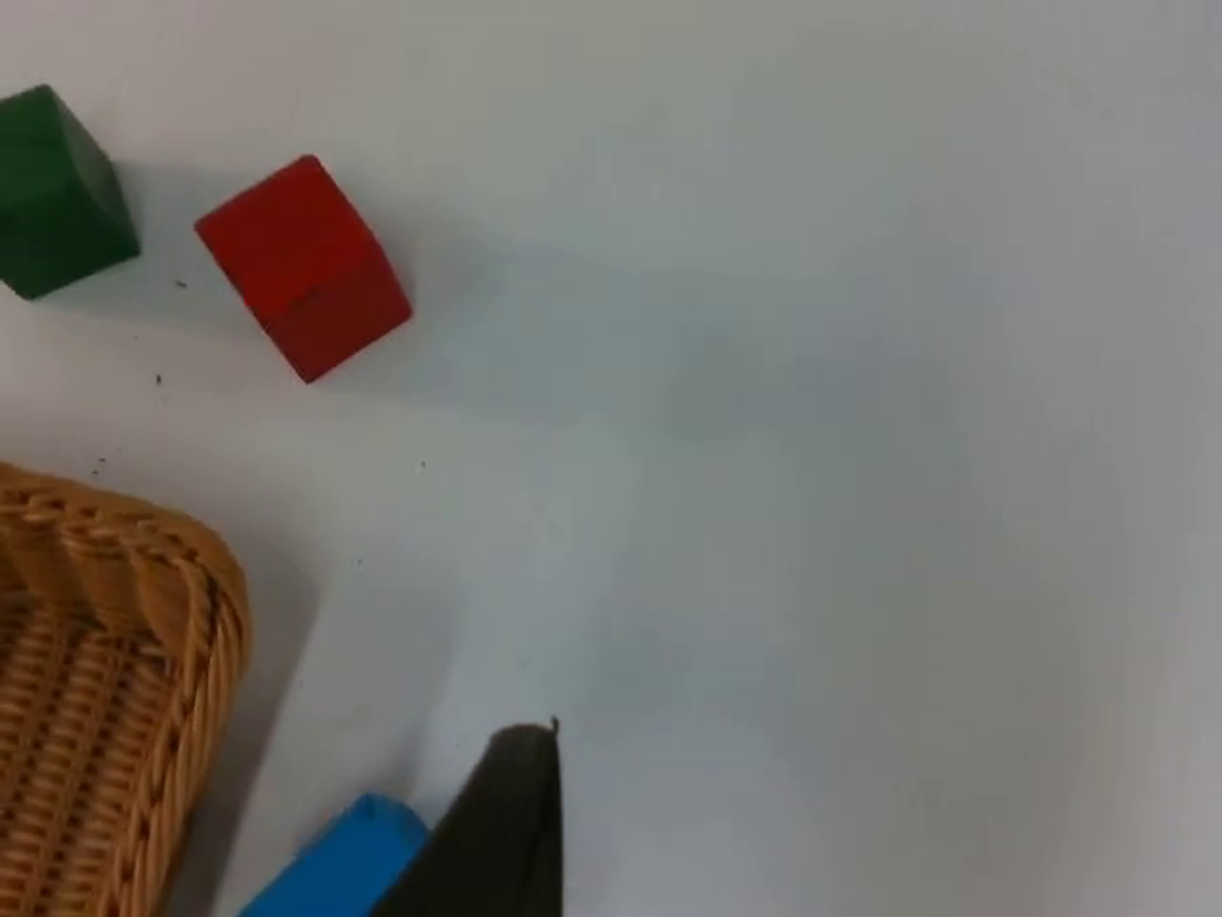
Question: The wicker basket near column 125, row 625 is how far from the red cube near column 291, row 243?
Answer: About 0.141 meters

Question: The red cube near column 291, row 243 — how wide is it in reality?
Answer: About 0.048 meters

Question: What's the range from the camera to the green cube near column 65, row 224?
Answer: About 0.432 meters

